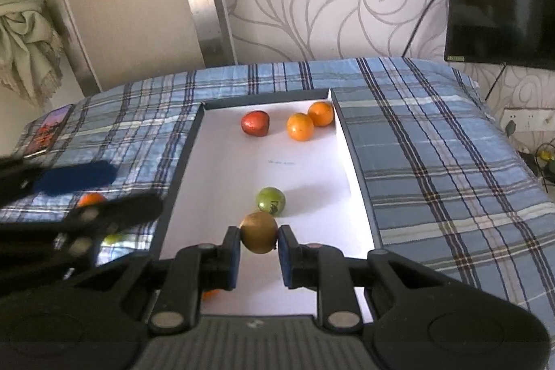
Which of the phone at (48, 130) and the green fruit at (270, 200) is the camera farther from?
the phone

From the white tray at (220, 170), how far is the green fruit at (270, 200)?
3.9 inches

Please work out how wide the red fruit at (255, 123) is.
1.4 inches

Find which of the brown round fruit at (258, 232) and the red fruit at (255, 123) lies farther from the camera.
the red fruit

